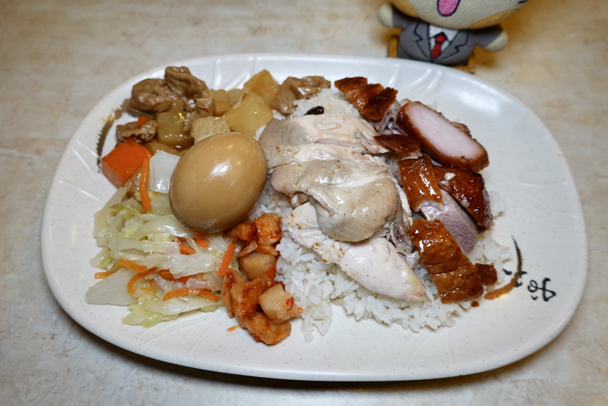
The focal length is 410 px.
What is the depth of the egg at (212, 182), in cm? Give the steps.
Endpoints: (219, 133), (219, 231)
Actual size: about 4.9 cm
Apparent size = 231 - 133 = 98 px
Distance from the camera = focal length * actual size / apparent size = 410 * 4.9 / 98 = 20.5 cm
